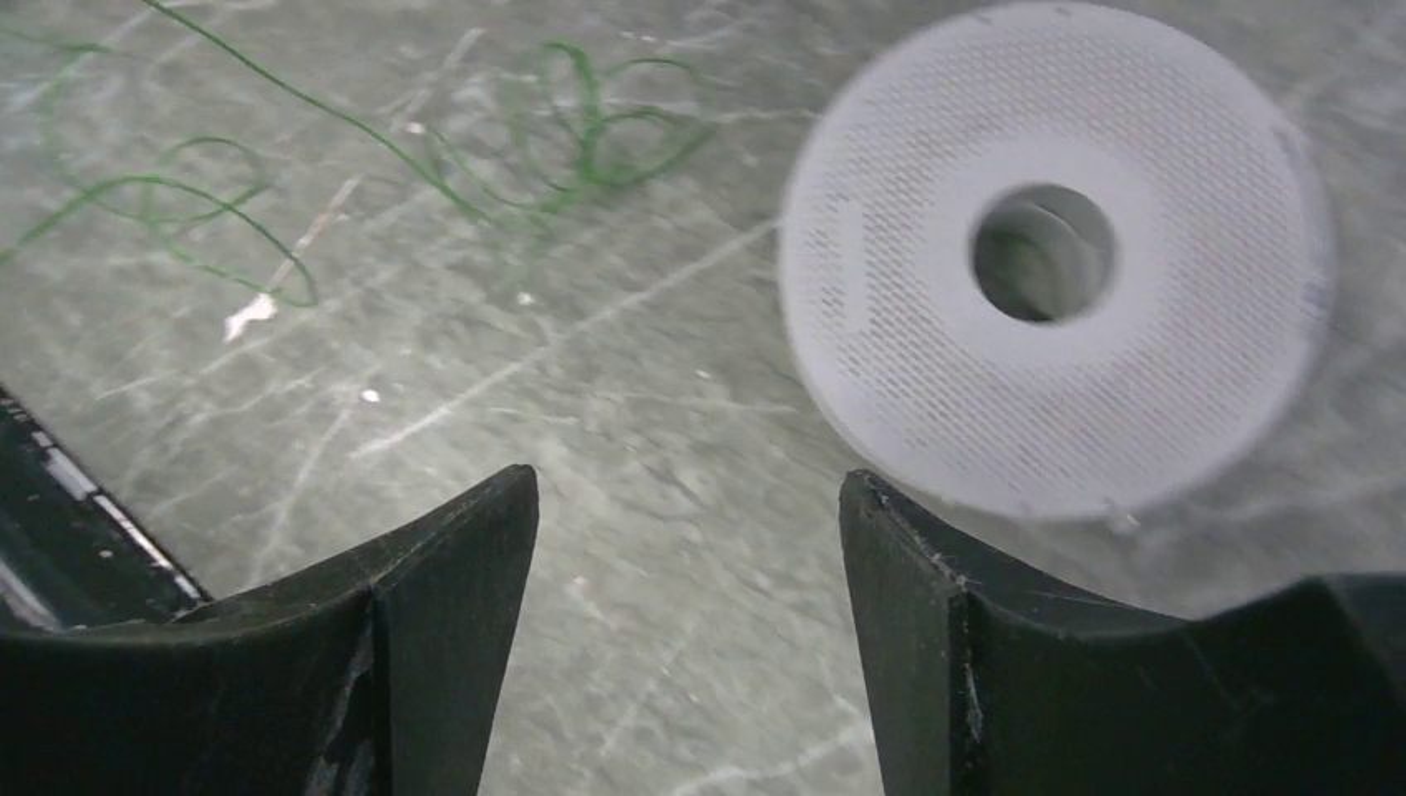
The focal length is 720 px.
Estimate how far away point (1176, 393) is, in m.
0.261
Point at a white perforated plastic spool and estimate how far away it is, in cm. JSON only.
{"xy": [1066, 418], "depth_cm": 26.4}
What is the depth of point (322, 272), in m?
0.377
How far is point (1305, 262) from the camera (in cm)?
25.9
